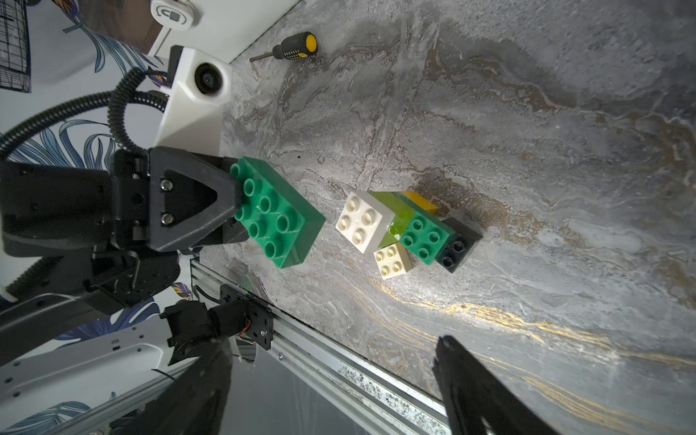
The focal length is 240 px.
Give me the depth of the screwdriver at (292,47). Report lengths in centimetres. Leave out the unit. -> 34.5
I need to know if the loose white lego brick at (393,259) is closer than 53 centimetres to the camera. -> Yes
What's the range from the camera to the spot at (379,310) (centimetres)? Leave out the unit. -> 30.5
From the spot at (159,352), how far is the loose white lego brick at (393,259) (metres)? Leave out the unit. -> 0.390
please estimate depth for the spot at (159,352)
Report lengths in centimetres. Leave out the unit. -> 38.0
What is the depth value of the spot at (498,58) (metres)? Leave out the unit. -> 0.212
